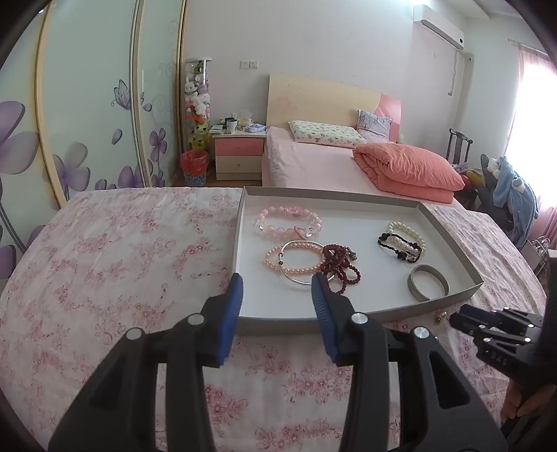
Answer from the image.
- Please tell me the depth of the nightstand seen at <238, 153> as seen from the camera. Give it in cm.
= 179.7
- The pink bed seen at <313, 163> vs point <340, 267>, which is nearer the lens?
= point <340, 267>
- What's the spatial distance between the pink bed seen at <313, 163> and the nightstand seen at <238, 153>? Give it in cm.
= 78.0
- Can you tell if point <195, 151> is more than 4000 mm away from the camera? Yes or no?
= No.
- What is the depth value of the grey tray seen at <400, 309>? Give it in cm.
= 16.3
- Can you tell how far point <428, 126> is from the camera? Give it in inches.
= 80.8
